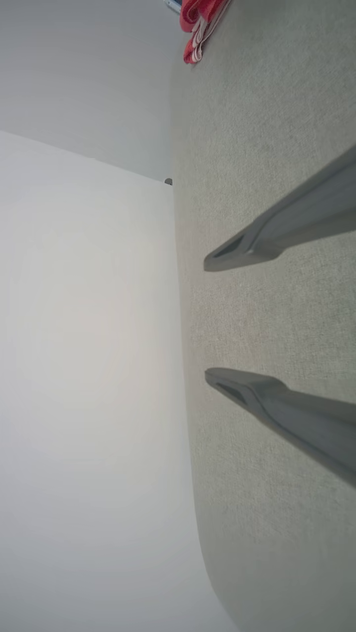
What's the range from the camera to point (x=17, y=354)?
457 millimetres

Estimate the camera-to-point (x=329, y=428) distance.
55 millimetres

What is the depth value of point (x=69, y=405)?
485 millimetres

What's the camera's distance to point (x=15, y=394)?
438 millimetres

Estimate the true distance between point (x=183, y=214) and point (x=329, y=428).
376 millimetres

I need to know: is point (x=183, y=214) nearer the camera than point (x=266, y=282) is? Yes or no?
no

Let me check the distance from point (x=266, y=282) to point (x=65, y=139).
662 millimetres

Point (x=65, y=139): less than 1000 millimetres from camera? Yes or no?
yes

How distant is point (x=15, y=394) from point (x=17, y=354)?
74 millimetres

